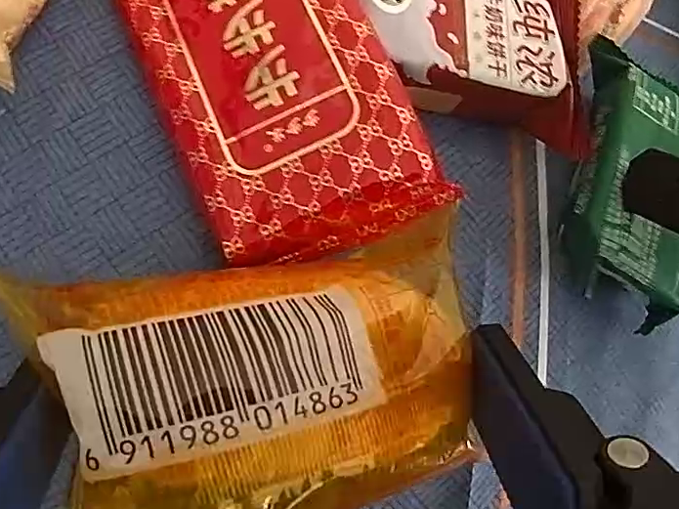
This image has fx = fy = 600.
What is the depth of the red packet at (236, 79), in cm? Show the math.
Actual size ≈ 5.3 cm
Opposite edges: (162, 117), (365, 15)
Size in pixels = sqrt((365 - 162)^2 + (117 - 15)^2) = 227 px
Distance from the camera = focal length * actual size / size in pixels = 600 * 5.3 / 227 = 14.0 cm
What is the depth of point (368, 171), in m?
0.130
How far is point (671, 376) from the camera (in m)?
0.158
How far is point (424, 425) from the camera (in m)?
0.096
